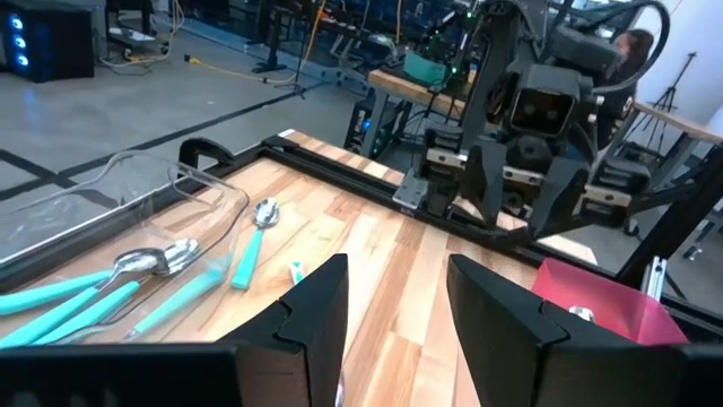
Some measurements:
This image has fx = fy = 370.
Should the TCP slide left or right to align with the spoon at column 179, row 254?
left

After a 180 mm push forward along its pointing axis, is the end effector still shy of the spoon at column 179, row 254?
yes

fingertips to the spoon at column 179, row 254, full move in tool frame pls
left 229 mm / down 143 mm / forward 284 mm

